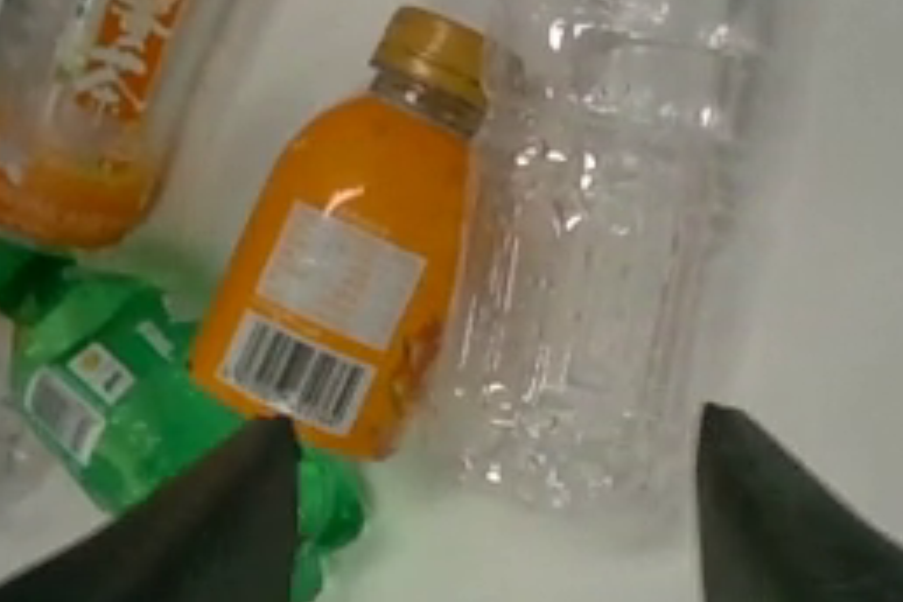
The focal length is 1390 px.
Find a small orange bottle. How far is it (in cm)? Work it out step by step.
Position in the image: (323, 323)
Edge pixels: (269, 182), (458, 265)
Span in pixels = √((458 − 269)² + (265 − 182)²) = 206 px
True span ≈ 5.5 cm
Distance = focal length × true span / span in pixels = 1390 × 5.5 / 206 = 37.1 cm
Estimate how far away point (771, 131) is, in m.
0.358
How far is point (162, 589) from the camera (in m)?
0.096
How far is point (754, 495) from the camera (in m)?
0.115
